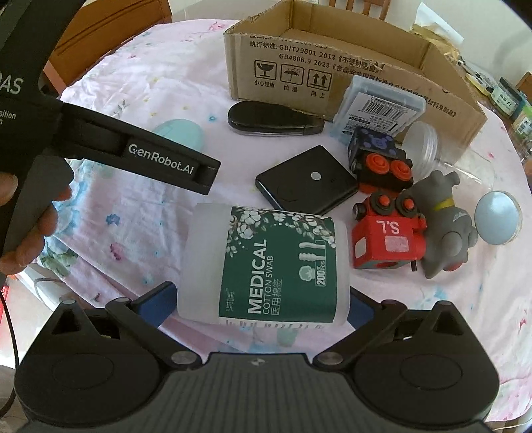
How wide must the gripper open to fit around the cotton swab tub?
The width of the cotton swab tub is 8.0 centimetres.
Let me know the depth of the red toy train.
The estimated depth of the red toy train from the camera is 13.7 centimetres.
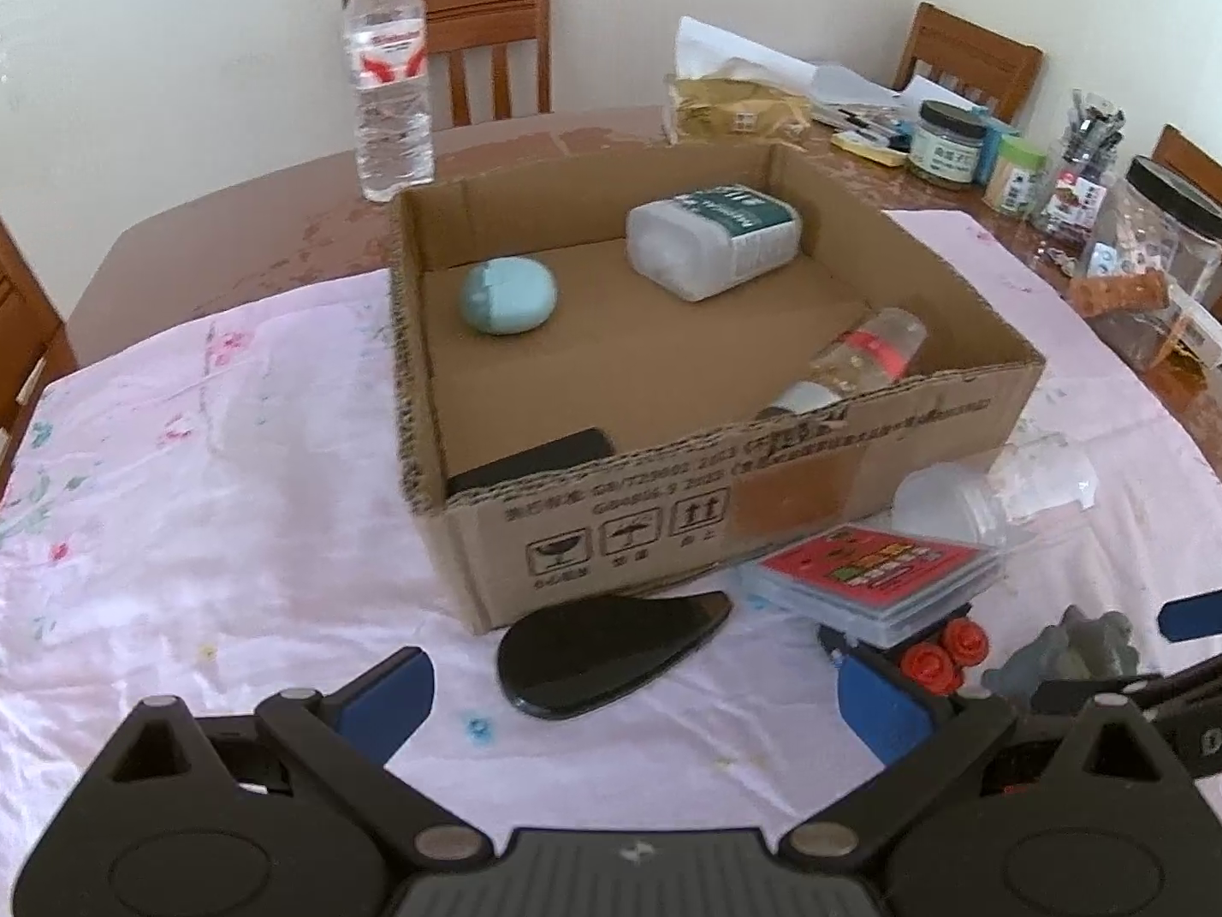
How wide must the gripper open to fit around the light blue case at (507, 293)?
The width of the light blue case at (507, 293) is 5.0 centimetres.
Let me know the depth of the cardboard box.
The estimated depth of the cardboard box from the camera is 21.1 centimetres.
